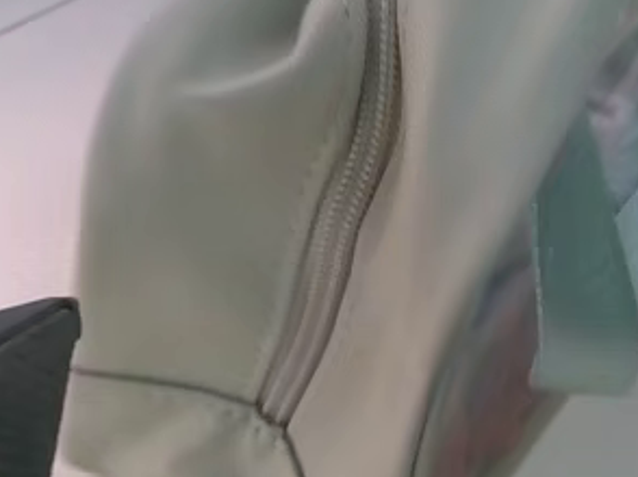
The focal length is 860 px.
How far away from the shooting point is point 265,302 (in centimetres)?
15.3

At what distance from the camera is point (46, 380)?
0.294 ft

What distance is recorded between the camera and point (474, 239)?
0.401ft

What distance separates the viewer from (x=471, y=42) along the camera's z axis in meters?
0.117

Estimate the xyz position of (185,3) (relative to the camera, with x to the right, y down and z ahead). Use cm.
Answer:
(-2.2, -3.9, 14.4)

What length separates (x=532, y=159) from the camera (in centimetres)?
11.6

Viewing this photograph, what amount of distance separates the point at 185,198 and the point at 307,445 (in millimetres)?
51

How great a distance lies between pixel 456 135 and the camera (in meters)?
0.118

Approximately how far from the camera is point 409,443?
0.456 feet

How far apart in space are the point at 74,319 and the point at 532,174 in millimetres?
62

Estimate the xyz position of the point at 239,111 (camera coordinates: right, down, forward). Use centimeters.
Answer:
(-1.3, -2.0, 13.8)

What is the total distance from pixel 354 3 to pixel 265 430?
8.3 cm

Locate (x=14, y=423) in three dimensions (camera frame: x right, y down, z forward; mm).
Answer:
(-29, 17, 79)

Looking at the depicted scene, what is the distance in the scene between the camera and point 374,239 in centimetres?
13.6

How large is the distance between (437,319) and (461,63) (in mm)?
37

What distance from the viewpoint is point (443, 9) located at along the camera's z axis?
117mm
